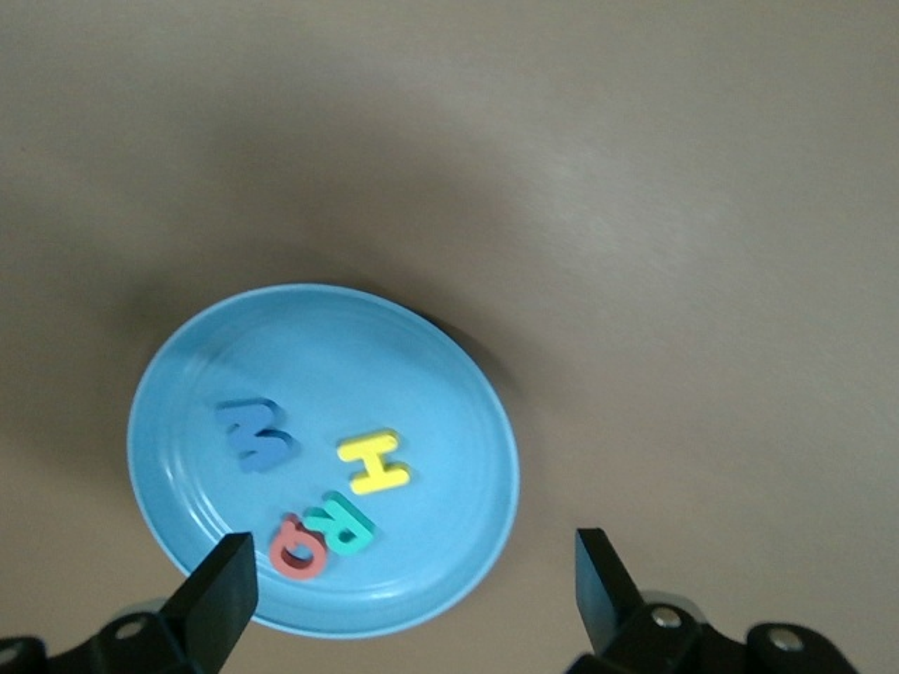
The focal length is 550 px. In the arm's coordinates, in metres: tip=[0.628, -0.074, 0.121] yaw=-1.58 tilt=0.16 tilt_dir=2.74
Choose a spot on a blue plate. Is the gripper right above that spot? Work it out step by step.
Blue plate: at (298, 371)
Spot straight below the gripper: (442, 397)
Error right in the image ≈ -0.073 m
Error up in the image ≈ 0.013 m
Image right, in the arm's axes = (cos(yaw), sin(yaw)) = (cos(-1.58), sin(-1.58)) = (-0.009, -1.000)
Image up, in the arm's axes = (-sin(yaw), cos(yaw)) = (1.000, -0.009)
Move = error right × image right + error up × image up = -0.073 × (-0.009, -1.000) + 0.013 × (1.000, -0.009) = (0.014, 0.073) m
Goal = tip + move = (0.628, -0.074) + (0.014, 0.073) = (0.642, -0.001) m
Length of the move = √(0.014² + 0.073²) = 0.074 m
Lined up (within 0.02 m)? 0.074 ≥ 0.02, so no
